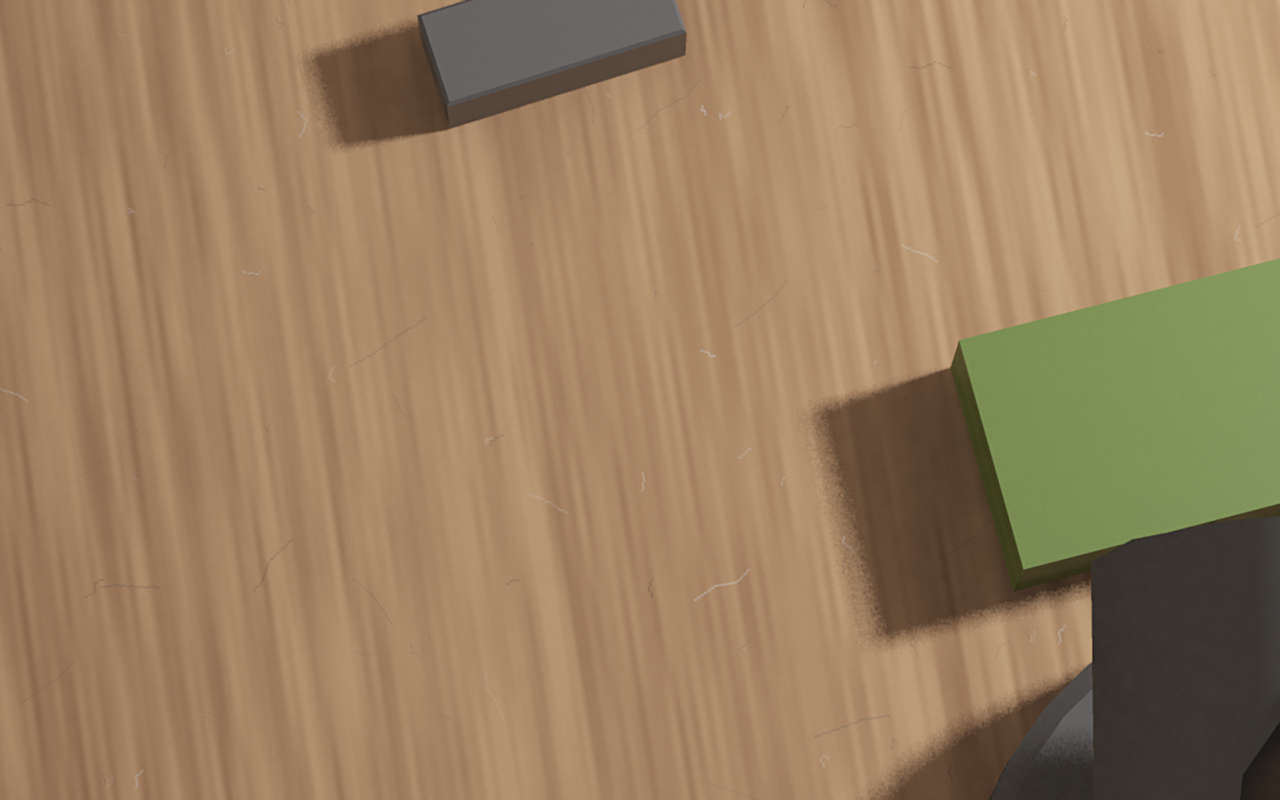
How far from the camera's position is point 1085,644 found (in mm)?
993

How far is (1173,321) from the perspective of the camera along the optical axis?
981mm

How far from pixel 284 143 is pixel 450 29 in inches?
1.72

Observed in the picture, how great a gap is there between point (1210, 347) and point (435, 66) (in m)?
0.17

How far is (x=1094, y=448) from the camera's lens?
3.200 feet

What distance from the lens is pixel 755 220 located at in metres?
1.01

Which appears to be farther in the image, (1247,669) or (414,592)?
(414,592)

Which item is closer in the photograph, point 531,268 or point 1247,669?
point 1247,669

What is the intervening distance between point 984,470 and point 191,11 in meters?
0.19

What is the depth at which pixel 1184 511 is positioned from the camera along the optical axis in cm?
97.3

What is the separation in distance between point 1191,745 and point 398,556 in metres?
0.22

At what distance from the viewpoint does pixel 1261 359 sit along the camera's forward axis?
979 millimetres

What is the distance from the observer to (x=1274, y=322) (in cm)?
98.1

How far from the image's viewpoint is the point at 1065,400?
38.48 inches

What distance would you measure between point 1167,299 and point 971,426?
0.05 metres

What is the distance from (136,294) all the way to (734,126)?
0.13m

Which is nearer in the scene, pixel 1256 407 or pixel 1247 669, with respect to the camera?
pixel 1247 669

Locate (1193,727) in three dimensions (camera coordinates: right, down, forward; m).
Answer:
(0.093, 0.055, 0.831)

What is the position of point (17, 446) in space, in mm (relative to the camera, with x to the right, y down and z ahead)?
(-126, 9, 1001)

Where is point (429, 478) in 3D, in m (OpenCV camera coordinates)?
(-0.043, 0.016, 1.000)

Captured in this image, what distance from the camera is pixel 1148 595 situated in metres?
0.84
